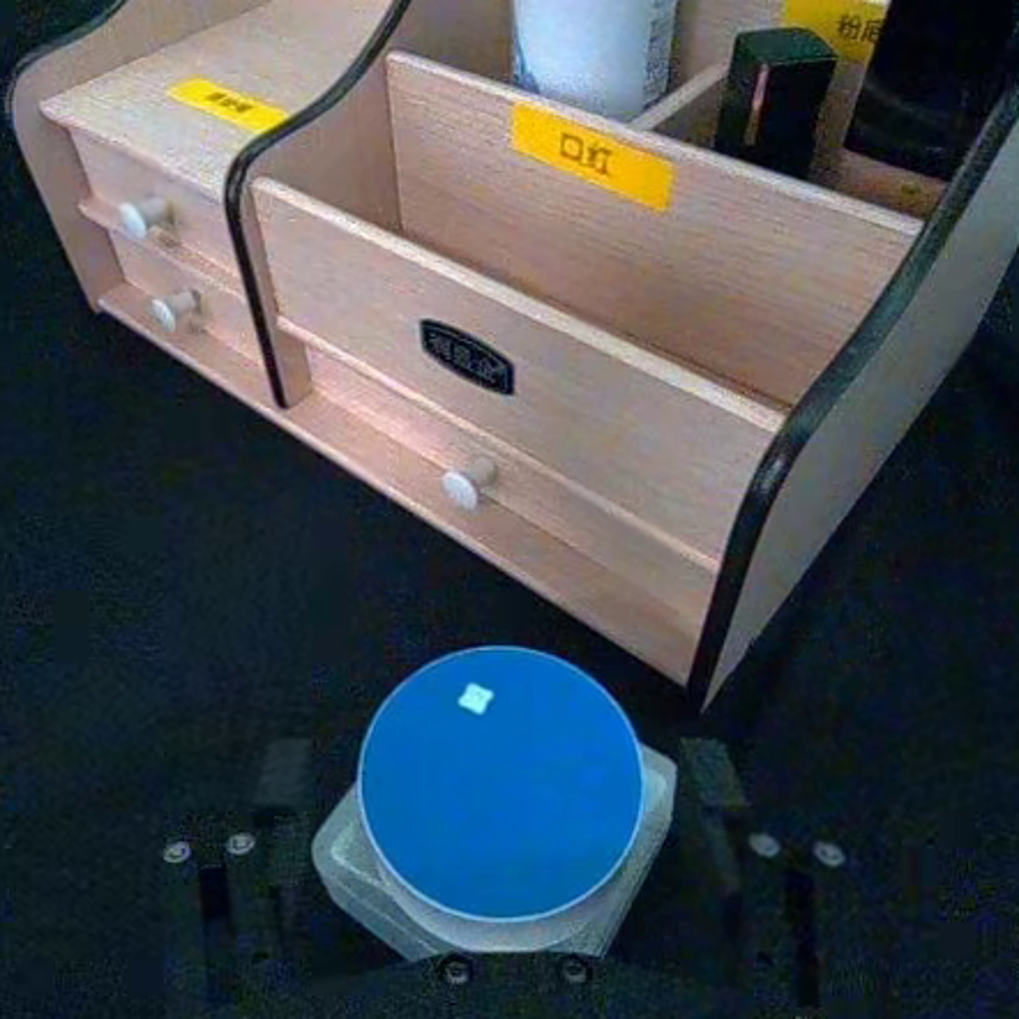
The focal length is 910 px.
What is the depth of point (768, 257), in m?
0.22
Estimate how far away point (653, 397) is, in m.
0.19
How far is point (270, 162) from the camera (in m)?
0.25
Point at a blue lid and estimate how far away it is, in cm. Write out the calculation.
Pixel: (501, 766)
Edge pixels: (358, 784), (642, 784)
Apparent size = 642 - 358 = 284 px
True size ≈ 5.0 cm
Depth = focal length * true size / apparent size = 910 * 5.0 / 284 = 16.0 cm
